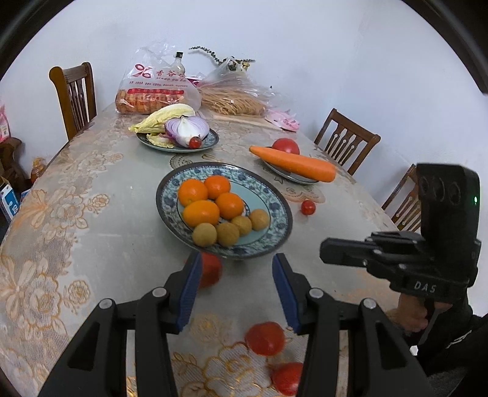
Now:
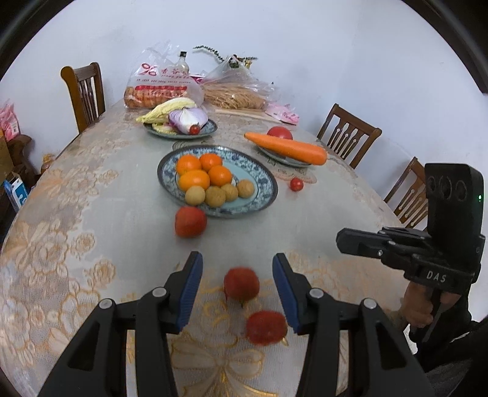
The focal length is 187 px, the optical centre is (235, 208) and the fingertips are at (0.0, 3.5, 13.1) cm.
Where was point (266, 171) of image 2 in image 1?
[277, 194]
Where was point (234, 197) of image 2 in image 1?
[247, 231]
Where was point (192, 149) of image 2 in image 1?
[193, 167]
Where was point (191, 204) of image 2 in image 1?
[201, 245]
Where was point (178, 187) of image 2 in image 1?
[182, 220]
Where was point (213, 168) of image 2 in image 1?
[221, 195]
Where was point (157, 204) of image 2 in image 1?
[157, 242]
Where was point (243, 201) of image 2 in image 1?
[257, 234]
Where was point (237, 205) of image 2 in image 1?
[250, 240]
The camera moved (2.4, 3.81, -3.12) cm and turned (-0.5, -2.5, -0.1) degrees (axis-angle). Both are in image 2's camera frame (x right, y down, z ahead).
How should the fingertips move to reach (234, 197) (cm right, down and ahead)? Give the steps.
Match in image 1: (247, 231)
Lens distortion: small
Corrected for the turn = (247, 231) rotated by (0.5, 2.5, 0.1) degrees = (255, 229)
Disparity in y = 229 - 197 = 32 px
Pixels from centre = 229 - 208 = 21 px
Depth = (focal length * move down - pixels from centre * move ahead) / disparity = (187 * 3.81 - 21 * (-3.12)) / 32 = (712.47 - (-65.52)) / 32 = 777.99 / 32 = 24.3 cm
Right of the camera = (x - centre x) * depth / focal length = (234 - 235) * 24.3 / 187 = -0.1 cm
Down from the camera = (y - centre y) * depth / focal length = (197 - 208) * 24.3 / 187 = -1.4 cm
From the fingertips = (right, down, depth) - fingertips = (-0.1, -1.4, 24.3) - (0.0, 3.5, 13.1) = (-0.1, -4.9, 11.2) cm
Between the fingers? no
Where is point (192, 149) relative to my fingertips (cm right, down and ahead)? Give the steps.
Match in image 1: (193, 167)
Lens distortion: too large to triangulate
Estimated depth: about 30.5 cm
Right of the camera: about -7.5 cm
Down from the camera: about -10.3 cm
From the fingertips = (right, down, depth) - fingertips = (-7.5, -10.3, 30.5) - (0.0, 3.5, 13.1) = (-7.5, -13.8, 17.4) cm
Between the fingers? no
